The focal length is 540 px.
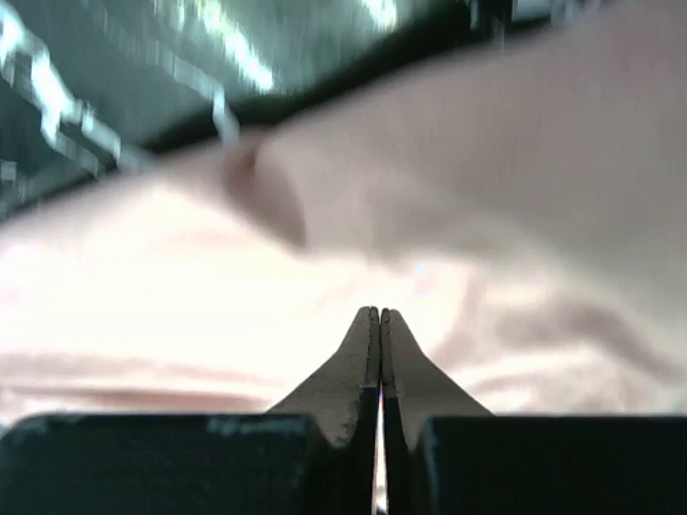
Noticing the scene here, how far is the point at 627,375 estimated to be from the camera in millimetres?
156

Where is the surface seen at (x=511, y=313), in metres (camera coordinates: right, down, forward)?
(0.048, 0.016, 0.151)

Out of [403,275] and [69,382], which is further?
[69,382]

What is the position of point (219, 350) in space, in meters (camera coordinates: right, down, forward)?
(-0.054, 0.041, 0.242)

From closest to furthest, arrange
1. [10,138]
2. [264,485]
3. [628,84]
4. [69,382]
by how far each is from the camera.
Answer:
[264,485]
[628,84]
[10,138]
[69,382]

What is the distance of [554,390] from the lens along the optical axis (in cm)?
17.8

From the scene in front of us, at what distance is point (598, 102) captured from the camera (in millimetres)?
92

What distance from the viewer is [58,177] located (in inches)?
6.91

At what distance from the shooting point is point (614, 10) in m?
0.09

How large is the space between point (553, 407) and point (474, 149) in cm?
12.3

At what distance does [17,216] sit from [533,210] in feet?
0.60

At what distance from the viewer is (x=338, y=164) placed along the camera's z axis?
4.90 inches

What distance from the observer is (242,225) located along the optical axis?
0.16 metres

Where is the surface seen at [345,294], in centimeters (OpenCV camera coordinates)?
(0.1, 1.2, 17.6)

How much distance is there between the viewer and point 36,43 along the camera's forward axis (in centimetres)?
13.1

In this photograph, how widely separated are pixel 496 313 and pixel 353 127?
0.07 meters

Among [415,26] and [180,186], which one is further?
[180,186]

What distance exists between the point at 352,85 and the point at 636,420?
0.10 m

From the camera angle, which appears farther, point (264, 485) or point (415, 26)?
point (415, 26)

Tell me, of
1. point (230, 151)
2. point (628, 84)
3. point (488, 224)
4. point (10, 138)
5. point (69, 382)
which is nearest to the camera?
point (628, 84)

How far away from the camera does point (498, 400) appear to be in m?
0.19

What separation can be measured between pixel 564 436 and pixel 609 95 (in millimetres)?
77

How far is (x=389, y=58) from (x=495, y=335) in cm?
9.1
